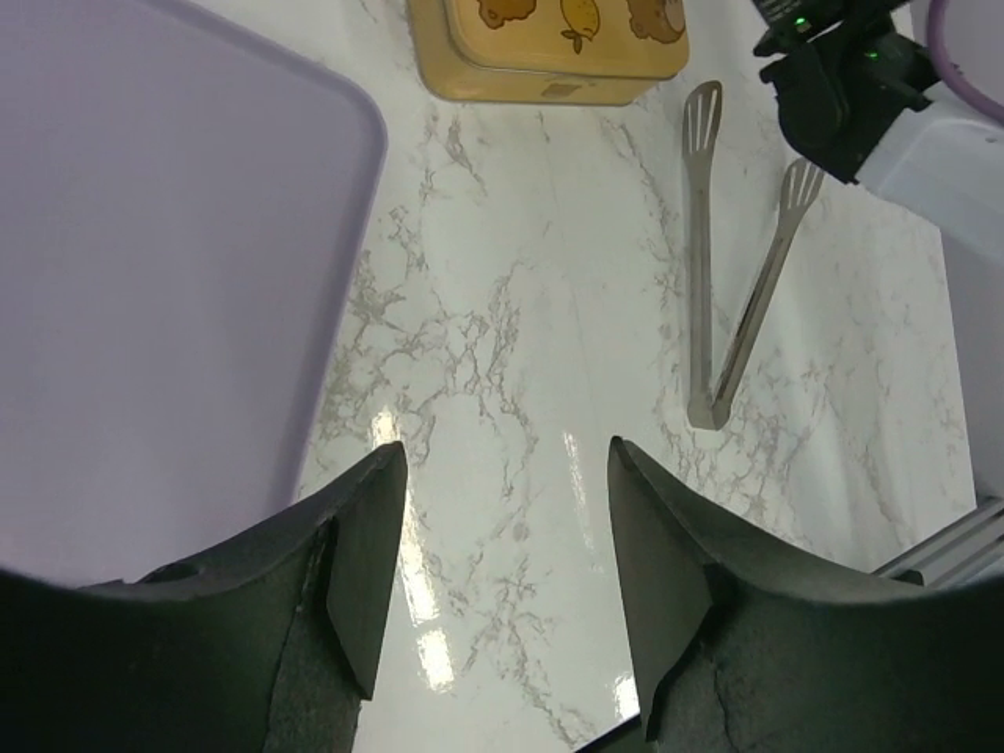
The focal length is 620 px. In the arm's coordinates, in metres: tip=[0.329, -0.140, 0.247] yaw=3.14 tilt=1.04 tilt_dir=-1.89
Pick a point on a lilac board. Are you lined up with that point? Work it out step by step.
Lilac board: at (190, 171)
Where the gripper would land if lowered straight down: (320, 442)
Error right in the picture ≈ -0.072 m
Error up in the picture ≈ 0.145 m
Picture right, in the arm's axes = (cos(yaw), sin(yaw)) = (cos(3.14), sin(3.14)) = (-1.000, 0.002)
Picture up, in the arm's axes = (-sin(yaw), cos(yaw)) = (-0.002, -1.000)
Move = error right × picture right + error up × picture up = -0.072 × (-1.000, 0.002) + 0.145 × (-0.002, -1.000) = (0.072, -0.145) m
Goal = tip + move = (0.329, -0.140) + (0.072, -0.145) = (0.401, -0.285) m
Distance to move = √(0.072² + (-0.145)²) = 0.162 m
Lined up (within 0.02 m)? 0.162 ≥ 0.02, so no
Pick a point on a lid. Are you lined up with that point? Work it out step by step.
Lid: at (581, 38)
Where the gripper would land if lowered straight down: (320, 442)
Error right in the picture ≈ 0.139 m
Error up in the picture ≈ 0.247 m
Picture right, in the arm's axes = (cos(yaw), sin(yaw)) = (cos(3.14), sin(3.14)) = (-1.000, 0.002)
Picture up, in the arm's axes = (-sin(yaw), cos(yaw)) = (-0.002, -1.000)
Move = error right × picture right + error up × picture up = 0.139 × (-1.000, 0.002) + 0.247 × (-0.002, -1.000) = (-0.139, -0.247) m
Goal = tip + move = (0.329, -0.140) + (-0.139, -0.247) = (0.190, -0.387) m
Distance to move = √((-0.139)² + (-0.247)²) = 0.283 m
Lined up (within 0.02 m)? 0.283 ≥ 0.02, so no
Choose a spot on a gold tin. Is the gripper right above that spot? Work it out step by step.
Gold tin: at (487, 50)
Where the gripper would land if lowered straight down: (320, 442)
Error right in the picture ≈ 0.076 m
Error up in the picture ≈ 0.222 m
Picture right, in the arm's axes = (cos(yaw), sin(yaw)) = (cos(3.14), sin(3.14)) = (-1.000, 0.002)
Picture up, in the arm's axes = (-sin(yaw), cos(yaw)) = (-0.002, -1.000)
Move = error right × picture right + error up × picture up = 0.076 × (-1.000, 0.002) + 0.222 × (-0.002, -1.000) = (-0.076, -0.222) m
Goal = tip + move = (0.329, -0.140) + (-0.076, -0.222) = (0.253, -0.362) m
Distance to move = √((-0.076)² + (-0.222)²) = 0.235 m
Lined up (within 0.02 m)? 0.235 ≥ 0.02, so no
